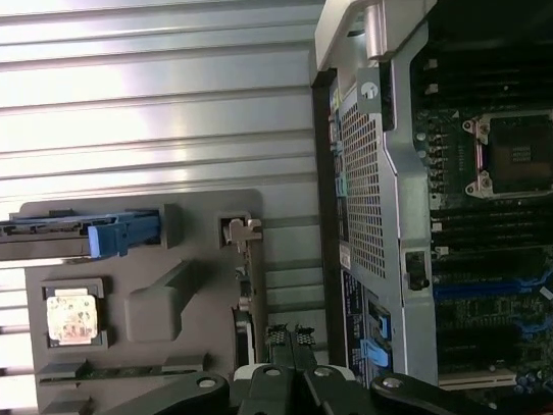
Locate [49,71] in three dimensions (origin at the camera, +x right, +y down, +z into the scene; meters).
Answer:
(-0.206, -0.123, 0.361)

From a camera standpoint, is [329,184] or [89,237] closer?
[89,237]

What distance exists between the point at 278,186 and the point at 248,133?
5.5 centimetres

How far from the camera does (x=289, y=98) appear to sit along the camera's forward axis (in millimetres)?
367

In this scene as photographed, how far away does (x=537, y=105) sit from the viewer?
35.6 cm

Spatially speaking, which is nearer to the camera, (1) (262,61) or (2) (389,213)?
(2) (389,213)

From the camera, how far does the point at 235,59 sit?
0.365m

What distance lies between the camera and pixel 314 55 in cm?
32.9

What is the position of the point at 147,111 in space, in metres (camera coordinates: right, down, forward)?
(-0.117, -0.087, 0.364)

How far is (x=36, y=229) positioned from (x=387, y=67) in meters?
0.207

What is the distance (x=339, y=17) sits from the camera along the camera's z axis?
9.06 inches

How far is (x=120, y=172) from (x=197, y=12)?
0.160 metres

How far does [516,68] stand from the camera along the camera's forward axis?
13.94 inches

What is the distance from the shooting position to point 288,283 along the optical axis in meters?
0.371

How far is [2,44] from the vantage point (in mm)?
360

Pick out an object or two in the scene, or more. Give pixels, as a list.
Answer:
- gpu [257, 292]

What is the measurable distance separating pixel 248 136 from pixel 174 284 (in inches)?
6.38
